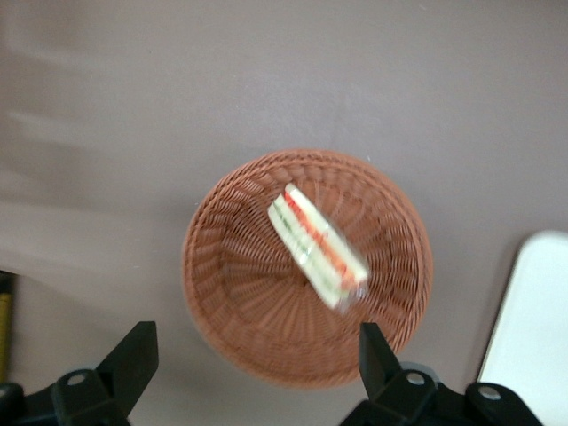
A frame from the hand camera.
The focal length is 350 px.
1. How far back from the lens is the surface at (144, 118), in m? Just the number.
0.440
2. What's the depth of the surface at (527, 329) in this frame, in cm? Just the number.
44.9
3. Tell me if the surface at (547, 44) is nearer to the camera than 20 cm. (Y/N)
N
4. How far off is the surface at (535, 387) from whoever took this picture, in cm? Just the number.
46.1
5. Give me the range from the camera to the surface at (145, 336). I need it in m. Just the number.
0.136
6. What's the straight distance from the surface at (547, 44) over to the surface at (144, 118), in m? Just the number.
0.491
